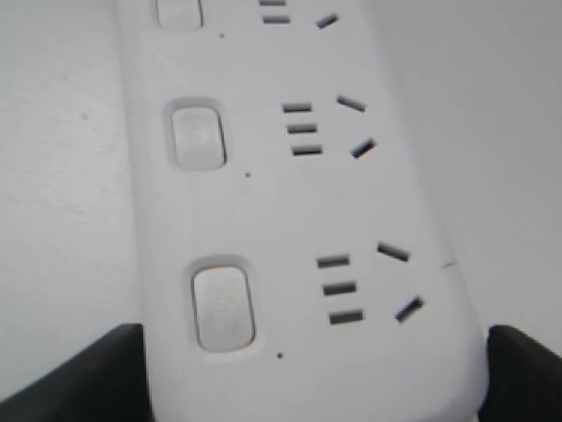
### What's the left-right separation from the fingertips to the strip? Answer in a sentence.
It's 6 millimetres to the left.

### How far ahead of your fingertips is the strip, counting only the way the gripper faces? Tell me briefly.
The strip: 14 millimetres.

